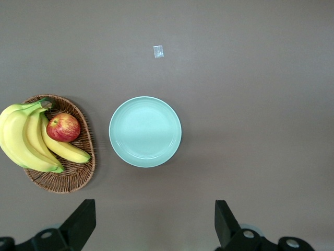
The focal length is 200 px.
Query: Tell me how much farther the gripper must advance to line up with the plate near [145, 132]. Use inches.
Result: about 16.2 inches
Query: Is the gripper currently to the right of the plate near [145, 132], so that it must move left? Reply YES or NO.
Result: YES
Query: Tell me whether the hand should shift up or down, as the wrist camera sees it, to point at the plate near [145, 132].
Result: up
